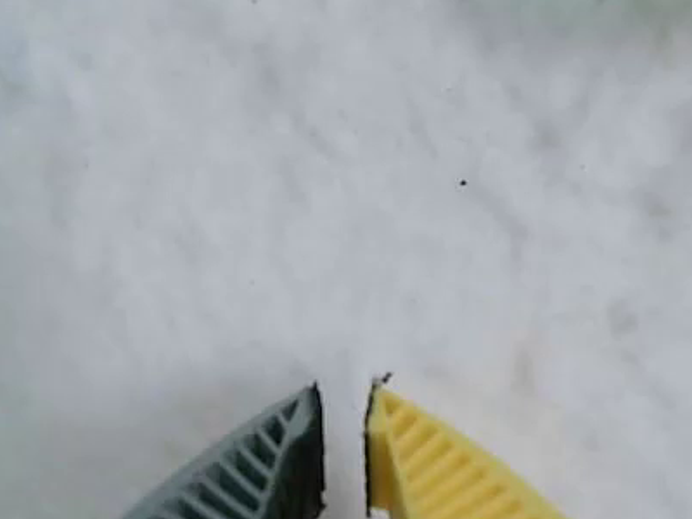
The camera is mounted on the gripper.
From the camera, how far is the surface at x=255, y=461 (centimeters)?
about 10.9 centimeters
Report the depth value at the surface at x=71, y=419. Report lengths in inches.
about 5.9 inches
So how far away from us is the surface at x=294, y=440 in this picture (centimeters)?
about 11.4 centimeters
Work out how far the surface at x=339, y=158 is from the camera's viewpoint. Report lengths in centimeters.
about 15.2 centimeters
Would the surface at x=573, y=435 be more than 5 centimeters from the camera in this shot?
yep
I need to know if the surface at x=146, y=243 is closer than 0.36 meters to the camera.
yep
